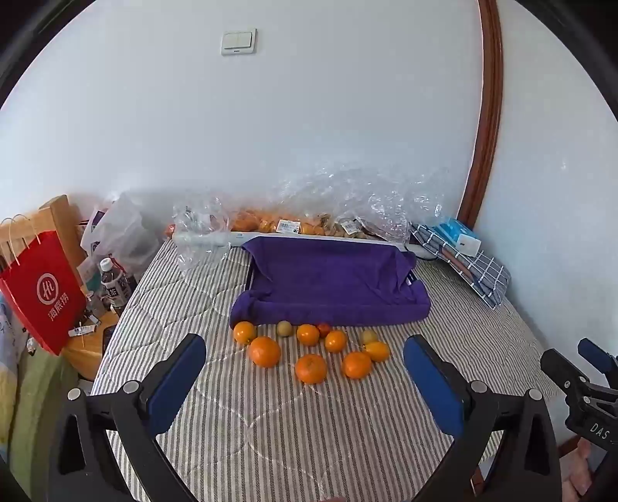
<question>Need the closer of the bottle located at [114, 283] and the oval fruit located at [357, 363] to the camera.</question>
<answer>oval fruit</answer>
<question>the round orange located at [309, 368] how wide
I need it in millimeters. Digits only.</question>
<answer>40</answer>
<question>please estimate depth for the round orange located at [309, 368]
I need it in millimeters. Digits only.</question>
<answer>278</answer>
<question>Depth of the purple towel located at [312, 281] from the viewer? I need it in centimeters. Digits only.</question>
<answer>45.9</answer>
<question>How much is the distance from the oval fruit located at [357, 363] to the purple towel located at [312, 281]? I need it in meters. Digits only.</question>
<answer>0.202</answer>
